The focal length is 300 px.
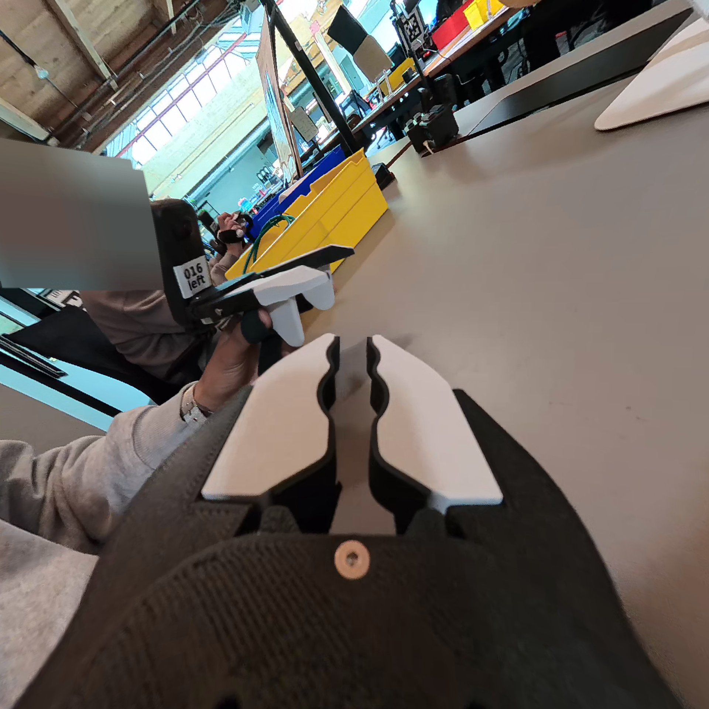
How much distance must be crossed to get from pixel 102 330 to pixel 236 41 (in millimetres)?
6581

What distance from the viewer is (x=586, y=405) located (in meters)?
0.145

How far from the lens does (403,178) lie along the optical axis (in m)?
0.611

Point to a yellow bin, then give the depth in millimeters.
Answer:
[337,215], 487 millimeters

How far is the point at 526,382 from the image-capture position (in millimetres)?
172

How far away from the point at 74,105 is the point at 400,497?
7128 millimetres

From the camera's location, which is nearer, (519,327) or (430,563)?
(430,563)

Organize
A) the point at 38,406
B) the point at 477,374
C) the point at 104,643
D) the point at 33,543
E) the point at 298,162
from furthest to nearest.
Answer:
the point at 38,406 → the point at 298,162 → the point at 33,543 → the point at 477,374 → the point at 104,643

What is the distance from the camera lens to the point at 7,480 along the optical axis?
0.889 ft

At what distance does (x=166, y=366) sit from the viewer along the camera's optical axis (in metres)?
1.098

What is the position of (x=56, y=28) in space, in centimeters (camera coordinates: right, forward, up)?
(-340.3, 339.4, 371.9)

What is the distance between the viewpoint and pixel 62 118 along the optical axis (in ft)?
14.615

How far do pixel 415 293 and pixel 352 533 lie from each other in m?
0.224

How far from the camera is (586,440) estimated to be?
5.37 inches

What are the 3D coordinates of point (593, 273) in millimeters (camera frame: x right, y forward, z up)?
(153, 190, 52)

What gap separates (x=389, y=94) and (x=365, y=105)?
96.33 inches

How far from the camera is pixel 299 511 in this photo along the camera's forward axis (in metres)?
0.074

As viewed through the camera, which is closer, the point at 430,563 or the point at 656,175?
the point at 430,563
